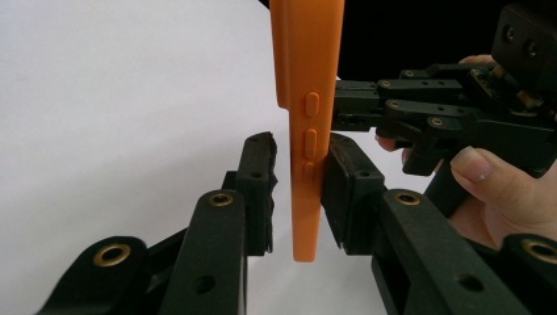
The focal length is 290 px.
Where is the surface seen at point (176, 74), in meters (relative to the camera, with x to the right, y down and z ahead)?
(-0.109, -0.089, 0.305)

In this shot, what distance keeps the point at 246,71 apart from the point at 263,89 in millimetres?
35

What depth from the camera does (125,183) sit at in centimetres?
20.8

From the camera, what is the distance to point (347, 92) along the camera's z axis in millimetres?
157

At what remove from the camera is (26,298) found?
5.77 inches

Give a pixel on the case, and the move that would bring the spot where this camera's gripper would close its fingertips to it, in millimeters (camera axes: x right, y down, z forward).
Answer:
(302, 131), offset (-2, -10, -20)

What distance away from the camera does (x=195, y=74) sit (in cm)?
31.9

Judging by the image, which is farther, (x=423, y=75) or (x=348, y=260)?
(x=348, y=260)

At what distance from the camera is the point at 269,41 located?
45.7 cm

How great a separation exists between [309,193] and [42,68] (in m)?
0.254

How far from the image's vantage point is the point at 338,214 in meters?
0.088

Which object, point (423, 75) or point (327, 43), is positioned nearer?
point (327, 43)

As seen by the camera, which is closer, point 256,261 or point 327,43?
point 327,43

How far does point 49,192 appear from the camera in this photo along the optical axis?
0.590 feet

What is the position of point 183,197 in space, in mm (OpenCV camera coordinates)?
(-74, 31, 223)

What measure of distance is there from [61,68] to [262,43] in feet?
0.902

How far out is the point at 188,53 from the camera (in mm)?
337

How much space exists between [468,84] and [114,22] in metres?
0.336
